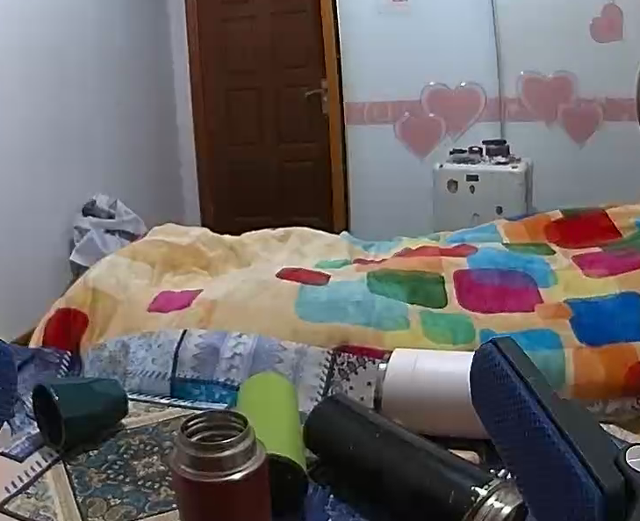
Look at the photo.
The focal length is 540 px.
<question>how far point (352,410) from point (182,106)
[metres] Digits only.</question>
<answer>2.86</answer>
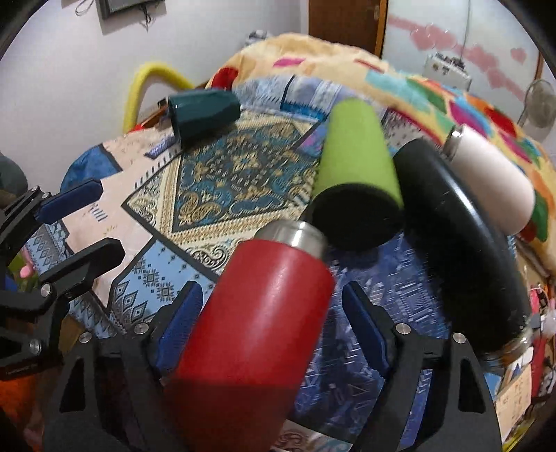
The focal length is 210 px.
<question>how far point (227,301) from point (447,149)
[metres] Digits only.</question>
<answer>0.25</answer>
